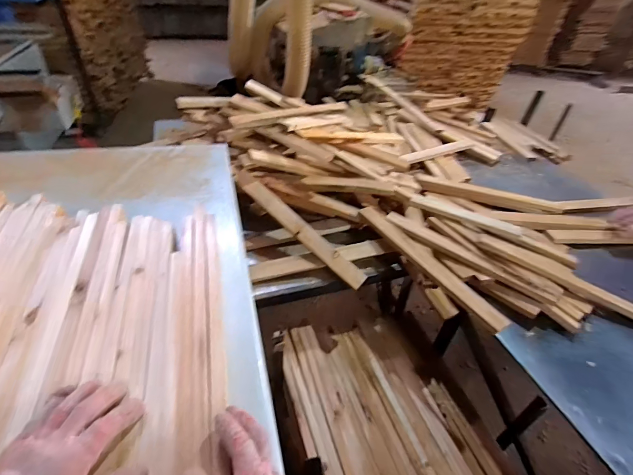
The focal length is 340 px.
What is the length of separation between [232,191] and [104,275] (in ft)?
1.180

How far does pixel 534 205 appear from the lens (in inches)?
48.73

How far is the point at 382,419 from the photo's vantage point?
0.832 meters

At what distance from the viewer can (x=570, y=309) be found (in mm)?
907

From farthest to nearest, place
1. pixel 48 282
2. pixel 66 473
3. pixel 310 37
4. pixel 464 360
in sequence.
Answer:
pixel 310 37
pixel 464 360
pixel 48 282
pixel 66 473

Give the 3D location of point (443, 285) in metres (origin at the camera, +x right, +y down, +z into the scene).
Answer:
(0.320, 0.121, 0.873)

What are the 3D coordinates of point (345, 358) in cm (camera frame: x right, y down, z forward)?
(7.8, 33.2, 94.6)

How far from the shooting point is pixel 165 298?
493 mm

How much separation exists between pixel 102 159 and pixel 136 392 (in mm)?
641

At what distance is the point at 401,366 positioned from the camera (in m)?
0.951

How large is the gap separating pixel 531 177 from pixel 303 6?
4.345ft

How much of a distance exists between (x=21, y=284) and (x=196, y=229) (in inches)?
10.31

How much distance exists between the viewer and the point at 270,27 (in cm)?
190.5

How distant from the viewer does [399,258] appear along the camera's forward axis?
3.298 ft

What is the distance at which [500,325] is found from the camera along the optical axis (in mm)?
788

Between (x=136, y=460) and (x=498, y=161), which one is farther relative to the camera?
(x=498, y=161)

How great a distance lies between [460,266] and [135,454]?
0.849 metres

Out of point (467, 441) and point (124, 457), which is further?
point (467, 441)

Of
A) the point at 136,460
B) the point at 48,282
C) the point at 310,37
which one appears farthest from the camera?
the point at 310,37

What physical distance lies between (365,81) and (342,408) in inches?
73.32

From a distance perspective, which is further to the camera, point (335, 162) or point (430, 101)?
point (430, 101)

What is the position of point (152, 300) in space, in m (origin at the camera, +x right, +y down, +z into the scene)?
(-0.240, 0.091, 0.487)

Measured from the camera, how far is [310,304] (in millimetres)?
1677
